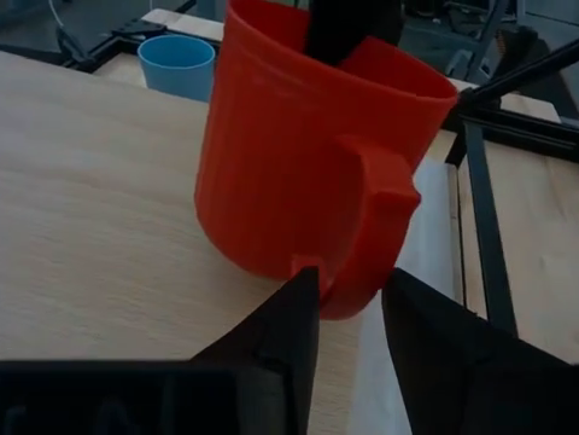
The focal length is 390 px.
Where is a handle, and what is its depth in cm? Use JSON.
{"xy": [390, 195], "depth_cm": 9.5}
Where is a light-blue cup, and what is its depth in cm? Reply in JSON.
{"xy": [176, 56], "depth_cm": 43.8}
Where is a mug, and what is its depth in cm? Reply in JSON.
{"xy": [321, 132], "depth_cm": 11.4}
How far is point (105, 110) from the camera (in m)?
0.253
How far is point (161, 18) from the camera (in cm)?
67.8
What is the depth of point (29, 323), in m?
0.155
